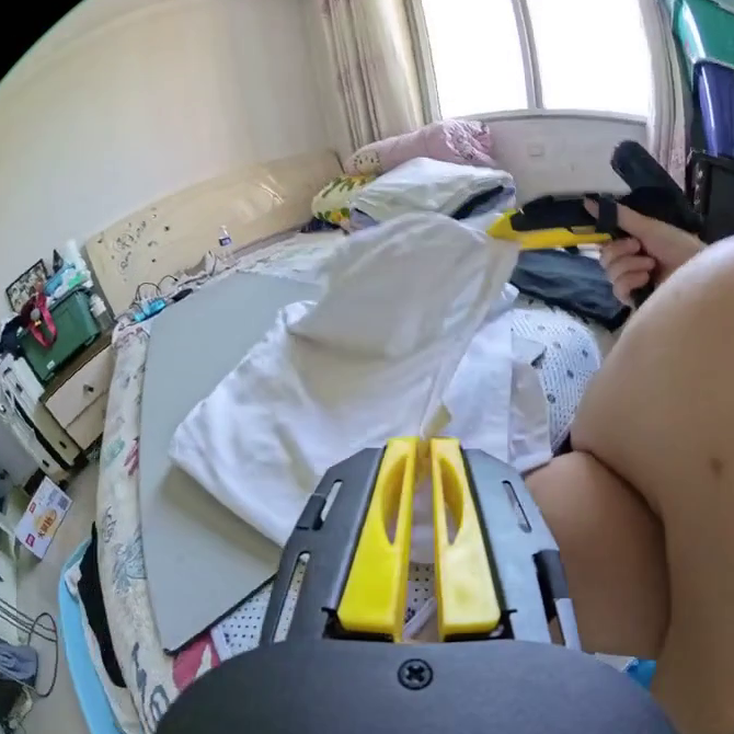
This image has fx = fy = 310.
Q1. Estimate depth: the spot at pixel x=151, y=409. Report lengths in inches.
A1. Approximately 17.7 inches

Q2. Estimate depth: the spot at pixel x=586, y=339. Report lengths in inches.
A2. Approximately 12.4 inches

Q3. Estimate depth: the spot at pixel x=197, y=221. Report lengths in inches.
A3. Approximately 72.8 inches

